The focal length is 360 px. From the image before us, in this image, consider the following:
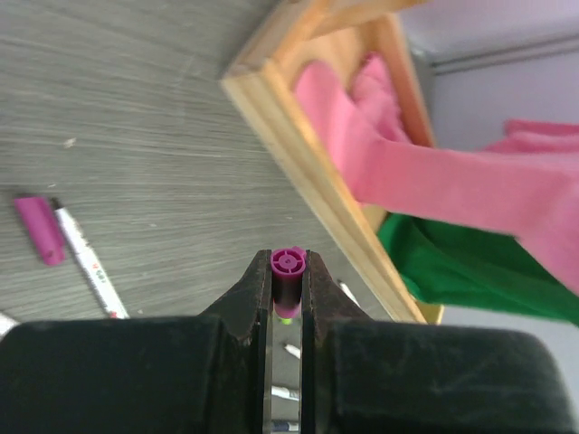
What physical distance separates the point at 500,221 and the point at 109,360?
0.333 meters

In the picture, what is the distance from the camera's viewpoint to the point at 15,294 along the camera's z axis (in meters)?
0.197

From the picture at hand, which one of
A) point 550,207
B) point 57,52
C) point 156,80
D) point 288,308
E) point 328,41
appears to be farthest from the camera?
point 328,41

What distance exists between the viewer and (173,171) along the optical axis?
0.879 ft

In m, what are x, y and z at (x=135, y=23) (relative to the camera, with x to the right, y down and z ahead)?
(-0.105, -0.133, 0.238)

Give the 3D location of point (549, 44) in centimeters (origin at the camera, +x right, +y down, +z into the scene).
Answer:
(44.9, -30.0, 60.5)

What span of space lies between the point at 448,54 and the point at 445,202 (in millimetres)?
501

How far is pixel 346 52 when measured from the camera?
426mm

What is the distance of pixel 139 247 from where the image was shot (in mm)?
252

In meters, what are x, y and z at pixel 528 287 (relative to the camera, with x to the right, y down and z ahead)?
(0.281, 0.081, 0.412)

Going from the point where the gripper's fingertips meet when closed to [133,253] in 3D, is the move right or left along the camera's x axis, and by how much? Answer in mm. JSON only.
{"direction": "left", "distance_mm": 108}

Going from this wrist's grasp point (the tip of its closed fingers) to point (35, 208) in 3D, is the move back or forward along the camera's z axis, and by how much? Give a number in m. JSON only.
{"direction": "forward", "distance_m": 0.044}

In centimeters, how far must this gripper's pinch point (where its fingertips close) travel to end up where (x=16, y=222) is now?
15.8

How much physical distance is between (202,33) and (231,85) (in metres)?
0.045

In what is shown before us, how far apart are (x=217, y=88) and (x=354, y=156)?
18.7 cm

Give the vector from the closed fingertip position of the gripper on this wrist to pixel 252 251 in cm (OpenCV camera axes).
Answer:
(-3.3, 1.5, 18.8)

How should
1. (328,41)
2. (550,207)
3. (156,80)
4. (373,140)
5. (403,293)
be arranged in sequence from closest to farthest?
(156,80) < (550,207) < (328,41) < (373,140) < (403,293)

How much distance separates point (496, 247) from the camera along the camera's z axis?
1.610 feet

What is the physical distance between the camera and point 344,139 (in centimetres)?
39.6

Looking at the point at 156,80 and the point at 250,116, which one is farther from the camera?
the point at 250,116

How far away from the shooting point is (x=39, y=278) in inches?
8.08

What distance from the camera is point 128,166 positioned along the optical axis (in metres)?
0.241

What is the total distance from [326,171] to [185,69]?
148 mm

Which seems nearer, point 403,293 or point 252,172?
point 252,172

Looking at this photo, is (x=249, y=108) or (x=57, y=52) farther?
(x=249, y=108)

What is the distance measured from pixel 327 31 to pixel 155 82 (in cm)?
16.3

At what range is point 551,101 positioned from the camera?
2.006 ft
